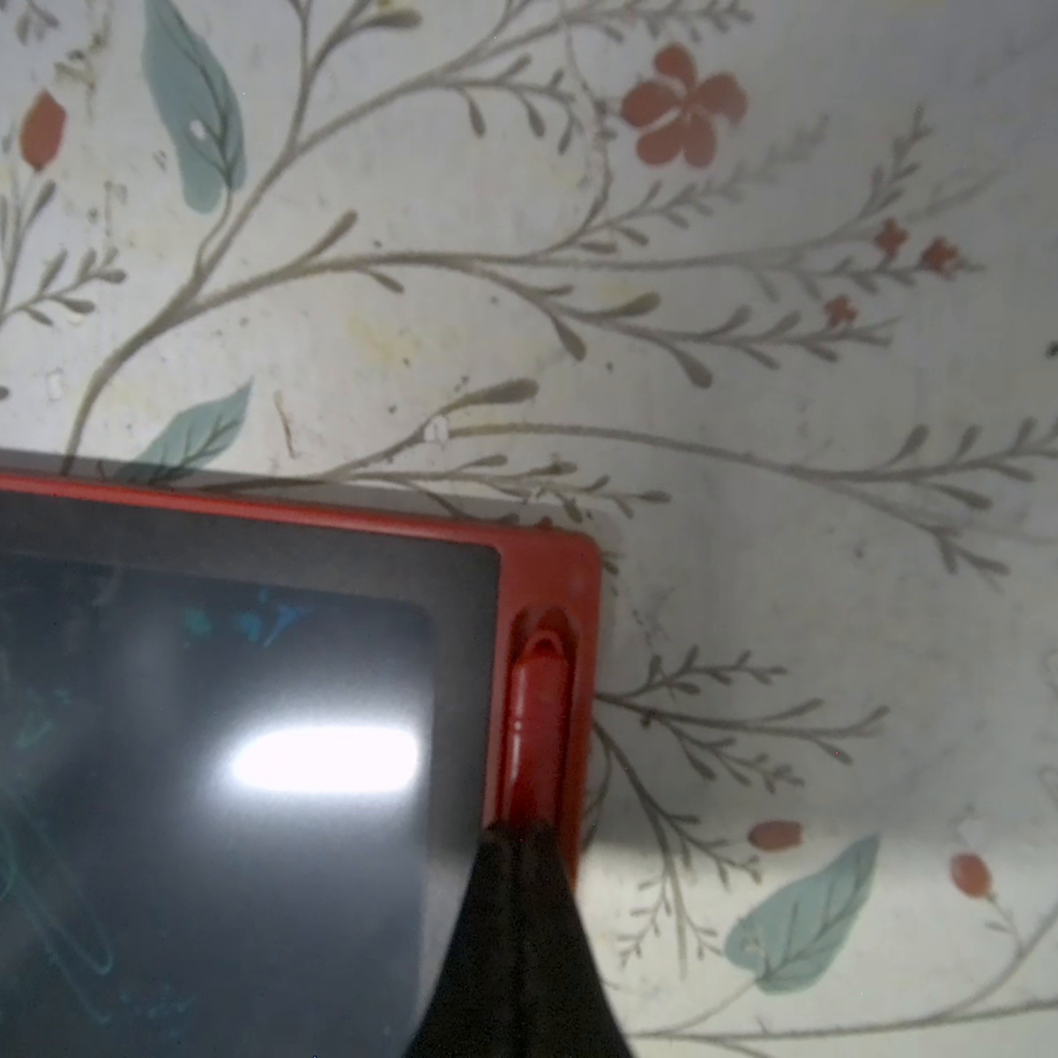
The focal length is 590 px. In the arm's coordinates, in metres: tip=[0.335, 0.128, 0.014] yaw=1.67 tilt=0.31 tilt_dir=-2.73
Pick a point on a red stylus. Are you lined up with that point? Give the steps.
Red stylus: pixel (536, 715)
Spot straight below the gripper: (532, 826)
Offset right in the picture ≈ 0.000 m
Offset up in the picture ≈ 0.023 m
Picture right, in the arm's axes = (cos(yaw), sin(yaw)) = (cos(1.67), sin(1.67)) = (-0.099, 0.995)
Picture up, in the arm's axes = (-sin(yaw), cos(yaw)) = (-0.995, -0.099)
Move = offset right × picture right + offset up × picture up = 0.000 × (-0.099, 0.995) + 0.023 × (-0.995, -0.099) = (-0.023, -0.002) m
New position = tip + move = (0.335, 0.128) + (-0.023, -0.002) = (0.312, 0.126) m
Distance to move = √((-0.023)² + (-0.002)²) = 0.023 m
Lined up (within 0.02 m)? 0.023 ≥ 0.02, so no
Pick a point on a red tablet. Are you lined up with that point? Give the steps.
Red tablet: pixel (552, 567)
Spot straight below the gripper: (532, 826)
Offset right in the picture ≈ 0.002 m
Offset up in the picture ≈ 0.045 m
Picture right, in the arm's axes = (cos(yaw), sin(yaw)) = (cos(1.67), sin(1.67)) = (-0.099, 0.995)
Picture up, in the arm's axes = (-sin(yaw), cos(yaw)) = (-0.995, -0.099)
Move = offset right × picture right + offset up × picture up = 0.002 × (-0.099, 0.995) + 0.045 × (-0.995, -0.099) = (-0.045, -0.002) m
New position = tip + move = (0.335, 0.128) + (-0.045, -0.002) = (0.290, 0.126) m
Distance to move = √((-0.045)² + (-0.002)²) = 0.045 m
Lined up (within 0.02 m)? 0.045 ≥ 0.02, so no
